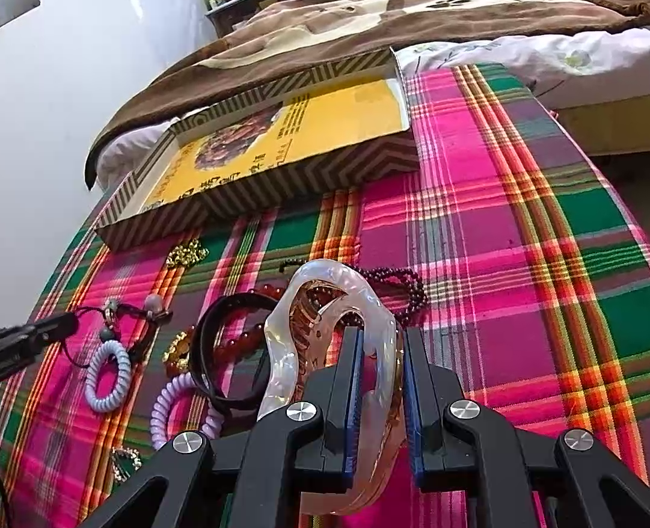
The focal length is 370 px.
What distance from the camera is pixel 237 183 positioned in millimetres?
274

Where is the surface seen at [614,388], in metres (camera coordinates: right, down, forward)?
(0.118, 0.055, 0.114)

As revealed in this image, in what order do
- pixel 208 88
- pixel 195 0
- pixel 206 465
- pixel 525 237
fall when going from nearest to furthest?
1. pixel 206 465
2. pixel 525 237
3. pixel 208 88
4. pixel 195 0

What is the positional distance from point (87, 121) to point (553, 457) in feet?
6.182

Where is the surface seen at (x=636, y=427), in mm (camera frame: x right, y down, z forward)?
(121, 70, 98)

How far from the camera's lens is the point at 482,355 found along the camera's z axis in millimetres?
152

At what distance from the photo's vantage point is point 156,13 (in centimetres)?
169.5

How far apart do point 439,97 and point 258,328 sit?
11.04 inches

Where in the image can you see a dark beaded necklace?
(399, 282)

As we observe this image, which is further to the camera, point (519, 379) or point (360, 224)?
point (360, 224)

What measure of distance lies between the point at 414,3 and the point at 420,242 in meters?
1.173

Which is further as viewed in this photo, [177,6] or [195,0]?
[195,0]

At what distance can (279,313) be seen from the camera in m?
0.135

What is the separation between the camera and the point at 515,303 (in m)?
0.161

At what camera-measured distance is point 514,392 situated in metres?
0.134

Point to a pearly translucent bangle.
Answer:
(321, 318)

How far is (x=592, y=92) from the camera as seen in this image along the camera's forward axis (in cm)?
47.4

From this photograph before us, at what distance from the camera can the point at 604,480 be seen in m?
0.047

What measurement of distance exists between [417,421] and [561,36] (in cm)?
75.8
